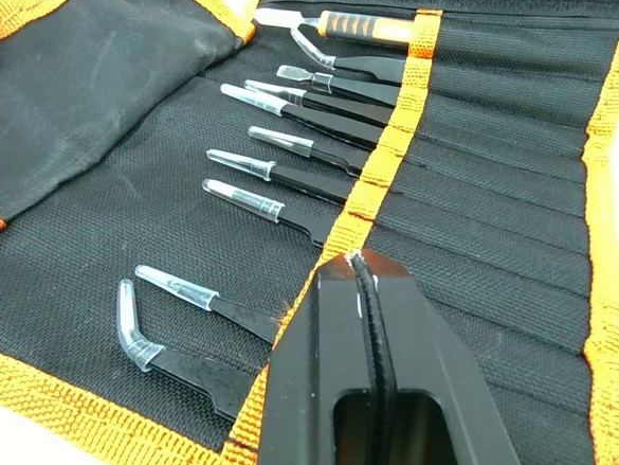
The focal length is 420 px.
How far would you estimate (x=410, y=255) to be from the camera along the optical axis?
4.28 inches

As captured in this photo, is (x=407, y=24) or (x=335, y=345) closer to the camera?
(x=335, y=345)

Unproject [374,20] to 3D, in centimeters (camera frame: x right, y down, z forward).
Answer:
(2.5, -8.3, 16.1)

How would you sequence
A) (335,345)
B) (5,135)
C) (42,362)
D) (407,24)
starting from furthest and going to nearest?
(407,24) > (5,135) > (42,362) > (335,345)

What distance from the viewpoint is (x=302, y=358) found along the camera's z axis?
6.2 centimetres

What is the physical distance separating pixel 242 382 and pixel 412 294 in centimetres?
4.2

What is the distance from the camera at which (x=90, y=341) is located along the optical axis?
95 mm

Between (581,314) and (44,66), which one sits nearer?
(581,314)

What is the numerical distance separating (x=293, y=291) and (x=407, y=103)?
8.7 cm

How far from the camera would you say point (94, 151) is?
13.2cm

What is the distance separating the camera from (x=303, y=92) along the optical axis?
0.154 meters

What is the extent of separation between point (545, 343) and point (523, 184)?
0.053 meters

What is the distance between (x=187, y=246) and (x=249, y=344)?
0.110 ft

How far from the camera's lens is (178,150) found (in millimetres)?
138

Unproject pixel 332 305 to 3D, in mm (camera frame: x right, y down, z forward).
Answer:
(4, 12, 69)

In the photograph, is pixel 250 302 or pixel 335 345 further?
pixel 250 302

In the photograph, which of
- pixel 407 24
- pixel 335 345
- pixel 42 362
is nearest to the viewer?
pixel 335 345

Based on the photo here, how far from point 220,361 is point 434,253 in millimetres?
61

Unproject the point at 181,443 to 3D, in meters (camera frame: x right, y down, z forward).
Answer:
(-0.026, 0.042, 0.081)

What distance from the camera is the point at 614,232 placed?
114mm

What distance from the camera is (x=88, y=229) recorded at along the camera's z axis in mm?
114

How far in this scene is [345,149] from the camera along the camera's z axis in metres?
0.137

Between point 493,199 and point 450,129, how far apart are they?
3.4cm
